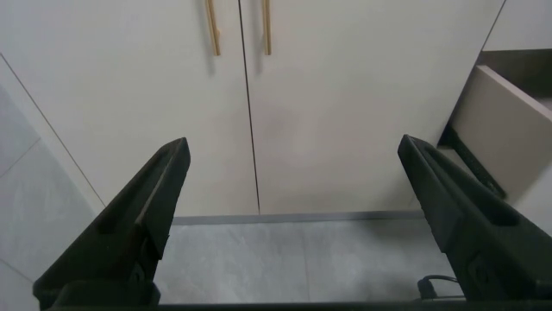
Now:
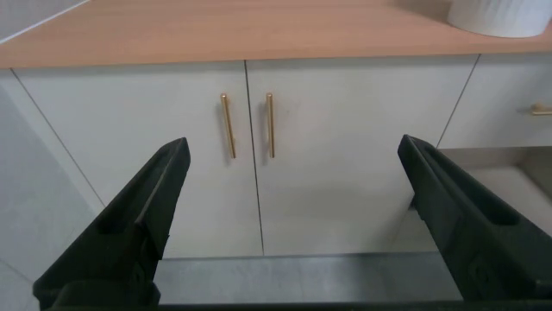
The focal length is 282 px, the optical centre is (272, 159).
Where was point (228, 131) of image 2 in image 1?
[209, 3]
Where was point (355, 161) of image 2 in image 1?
[374, 68]
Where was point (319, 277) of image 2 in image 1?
[325, 242]
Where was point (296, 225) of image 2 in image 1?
[298, 169]
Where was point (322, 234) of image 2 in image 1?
[329, 183]
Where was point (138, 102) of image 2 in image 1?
out of view
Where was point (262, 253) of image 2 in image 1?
[258, 211]
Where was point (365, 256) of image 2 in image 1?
[377, 219]
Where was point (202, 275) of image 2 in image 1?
[188, 240]
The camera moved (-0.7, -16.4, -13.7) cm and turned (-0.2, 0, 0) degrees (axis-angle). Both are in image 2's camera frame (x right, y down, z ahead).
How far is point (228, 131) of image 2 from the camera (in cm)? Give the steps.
In image 1: (209, 3)
Lens distortion: small
With the camera's turn undone = (209, 3) rotated by (0.2, 0, 0) degrees = (209, 2)
Shift in y = 2 − 131 = -129 px
Pixels from centre = 2 − 159 = -157 px
Depth = (focal length × move down − pixels from centre × move ahead) / shift = (282 × (-16.4) − (-157) × (-13.7)) / (-129) = (-4624.8 − 2150.9) / (-129) = -6775.7 / (-129) = 52.5 cm
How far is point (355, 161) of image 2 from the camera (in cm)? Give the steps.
In image 1: (374, 68)
Lens distortion: small
With the camera's turn undone = (374, 68) rotated by (0.2, 0, 0) degrees = (374, 67)
Shift in y = 67 − 161 = -94 px
Pixels from centre = 67 − 159 = -92 px
Depth = (focal length × move down − pixels from centre × move ahead) / shift = (282 × (-16.4) − (-92) × (-13.7)) / (-94) = (-4624.8 − 1260.4) / (-94) = -5885.2 / (-94) = 62.6 cm
